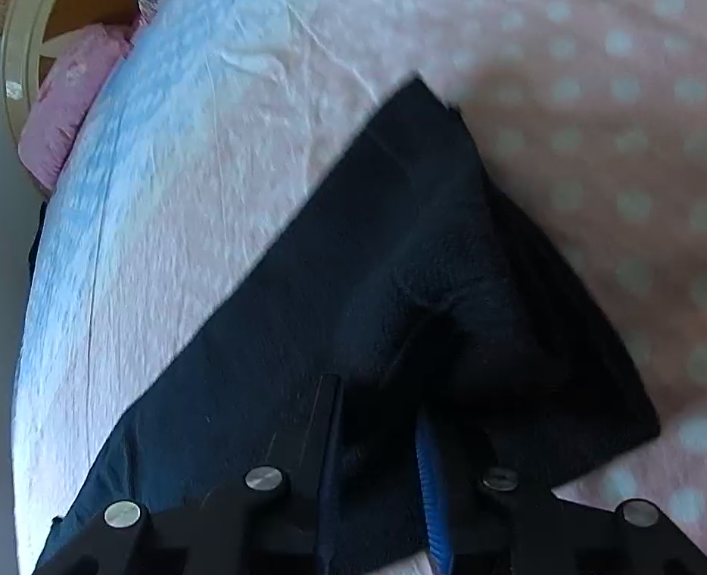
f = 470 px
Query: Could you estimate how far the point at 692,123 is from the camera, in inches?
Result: Approximately 4 in
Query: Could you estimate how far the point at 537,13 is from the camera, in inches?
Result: Approximately 6 in
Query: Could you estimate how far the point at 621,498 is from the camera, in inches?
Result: Approximately 4 in
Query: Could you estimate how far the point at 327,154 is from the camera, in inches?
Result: Approximately 9 in
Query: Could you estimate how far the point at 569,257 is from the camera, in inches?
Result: Approximately 5 in
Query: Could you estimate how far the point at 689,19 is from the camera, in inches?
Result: Approximately 4 in
